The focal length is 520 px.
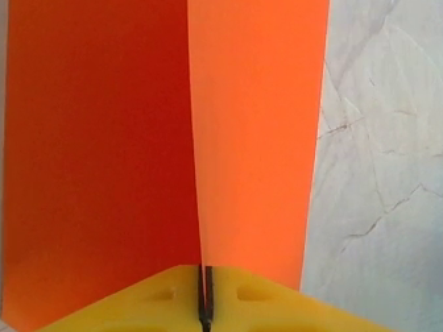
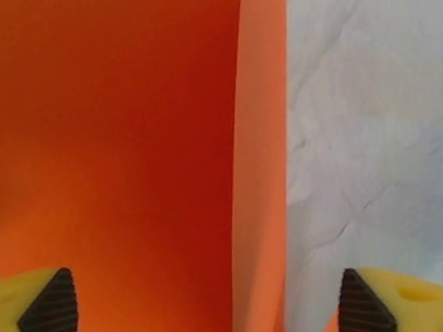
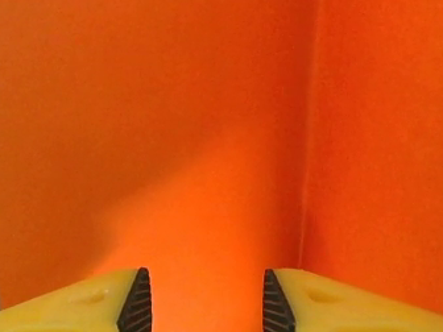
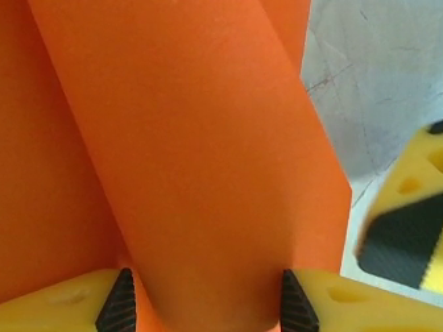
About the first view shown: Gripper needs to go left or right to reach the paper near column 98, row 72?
left

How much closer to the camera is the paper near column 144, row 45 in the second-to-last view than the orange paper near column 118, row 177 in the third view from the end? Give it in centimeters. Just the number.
2.1

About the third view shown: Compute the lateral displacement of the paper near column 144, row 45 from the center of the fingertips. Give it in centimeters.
left by 1.1

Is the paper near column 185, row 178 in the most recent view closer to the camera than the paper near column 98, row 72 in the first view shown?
yes

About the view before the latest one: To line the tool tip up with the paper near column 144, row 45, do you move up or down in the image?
up

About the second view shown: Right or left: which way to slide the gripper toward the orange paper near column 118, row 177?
left

